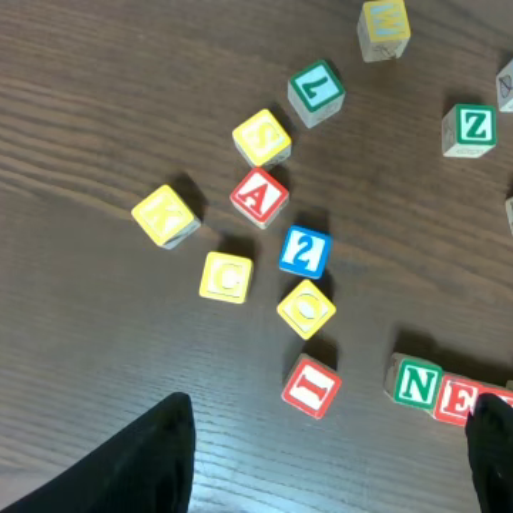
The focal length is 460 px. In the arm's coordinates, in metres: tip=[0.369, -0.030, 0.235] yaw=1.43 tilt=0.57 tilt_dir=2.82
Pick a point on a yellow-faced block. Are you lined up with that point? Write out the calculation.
Yellow-faced block: at (307, 311)
Where the gripper would land: (287, 338)
Error right in the picture: about 0.012 m
Error up in the picture: about 0.020 m
Picture right, in the arm's axes = (cos(yaw), sin(yaw)) = (cos(1.43), sin(1.43)) = (0.140, 0.990)
Picture up, in the arm's axes = (-sin(yaw), cos(yaw)) = (-0.990, 0.140)
Move = error right * picture right + error up * picture up = 0.012 * (0.140, 0.990) + 0.020 * (-0.990, 0.140) = (-0.018, 0.015) m
Target = tip + move = (0.369, -0.030) + (-0.018, 0.015) = (0.351, -0.015) m
Length of the move = sqrt((-0.018)^2 + 0.015^2) = 0.023 m
Lined up (within 0.02 m)? 0.023 >= 0.02, so no
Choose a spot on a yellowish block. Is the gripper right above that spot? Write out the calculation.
Yellowish block: at (168, 221)
Where the gripper would land: (287, 338)
Error right in the picture: about -0.080 m
Error up in the picture: about 0.079 m
Picture right, in the arm's axes = (cos(yaw), sin(yaw)) = (cos(1.43), sin(1.43)) = (0.140, 0.990)
Picture up, in the arm's axes = (-sin(yaw), cos(yaw)) = (-0.990, 0.140)
Move = error right * picture right + error up * picture up = -0.080 * (0.140, 0.990) + 0.079 * (-0.990, 0.140) = (-0.089, -0.068) m
Target = tip + move = (0.369, -0.030) + (-0.089, -0.068) = (0.280, -0.098) m
Length of the move = sqrt((-0.089)^2 + (-0.068)^2) = 0.112 m
Lined up (within 0.02 m)? 0.112 >= 0.02, so no
